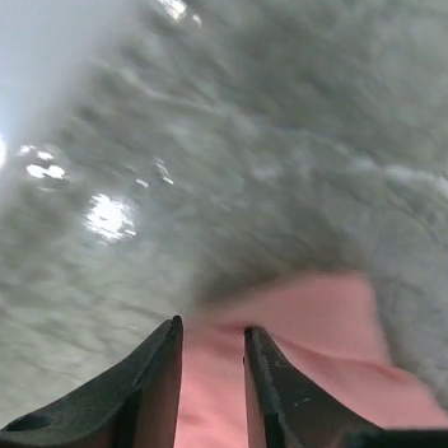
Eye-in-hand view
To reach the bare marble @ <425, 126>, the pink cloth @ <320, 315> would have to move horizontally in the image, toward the right.
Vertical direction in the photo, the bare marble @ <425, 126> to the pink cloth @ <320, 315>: down.
